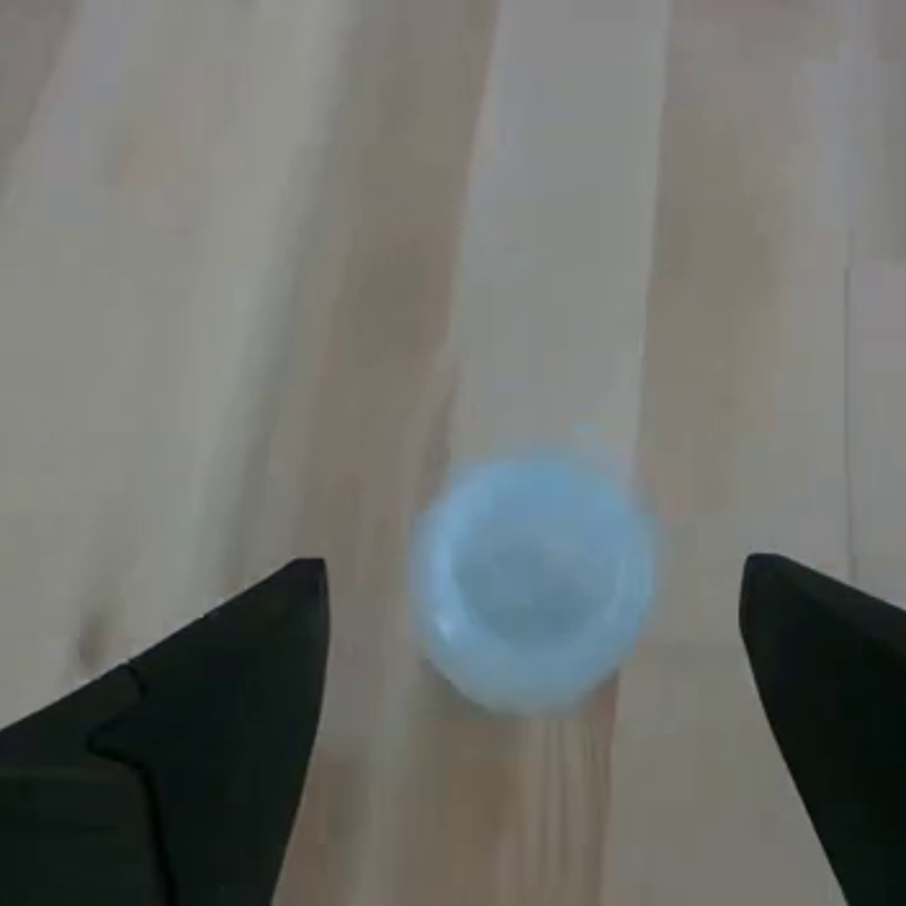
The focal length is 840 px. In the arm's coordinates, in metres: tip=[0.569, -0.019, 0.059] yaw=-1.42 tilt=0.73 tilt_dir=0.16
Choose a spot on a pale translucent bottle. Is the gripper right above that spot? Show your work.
Pale translucent bottle: pixel (526, 580)
Where the gripper would land: (515, 657)
Offset right in the image ≈ 0.003 m
Offset up in the image ≈ 0.015 m
Image right, in the arm's axes = (cos(yaw), sin(yaw)) = (cos(-1.42), sin(-1.42)) = (0.150, -0.989)
Image up, in the arm's axes = (-sin(yaw), cos(yaw)) = (0.989, 0.150)
Move = offset right * image right + offset up * image up = 0.003 * (0.150, -0.989) + 0.015 * (0.989, 0.150) = (0.015, -0.001) m
Target = tip + move = (0.569, -0.019) + (0.015, -0.001) = (0.584, -0.020) m
Distance to move = sqrt(0.015^2 + (-0.001)^2) = 0.015 m
Lined up (within 0.02 m)? 0.015 < 0.02, so yes
